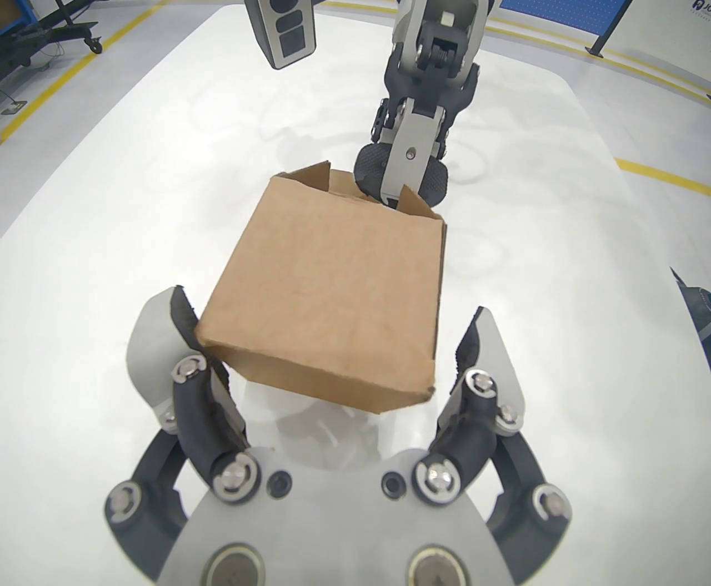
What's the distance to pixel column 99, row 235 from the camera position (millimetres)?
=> I'd say 191 millimetres.
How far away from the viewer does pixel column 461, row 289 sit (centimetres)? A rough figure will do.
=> Depth: 20 centimetres.
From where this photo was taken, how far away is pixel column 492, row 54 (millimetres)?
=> Pixel column 492, row 54 sits about 424 millimetres away.
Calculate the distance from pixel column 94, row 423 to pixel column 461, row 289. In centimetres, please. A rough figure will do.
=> Roughly 25 centimetres.
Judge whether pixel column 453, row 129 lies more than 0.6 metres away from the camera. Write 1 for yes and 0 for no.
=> 0
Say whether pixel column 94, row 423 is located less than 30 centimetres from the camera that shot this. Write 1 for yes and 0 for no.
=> 1
